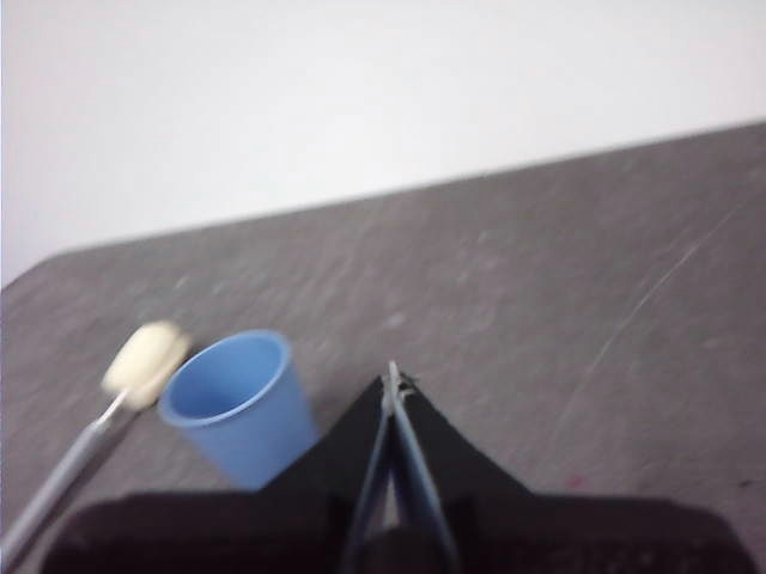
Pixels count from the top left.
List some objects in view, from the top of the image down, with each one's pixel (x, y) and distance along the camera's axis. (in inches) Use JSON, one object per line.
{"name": "brush with metal handle", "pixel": [139, 372], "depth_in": 19.9}
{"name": "blue plastic cup", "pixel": [241, 400], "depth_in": 15.4}

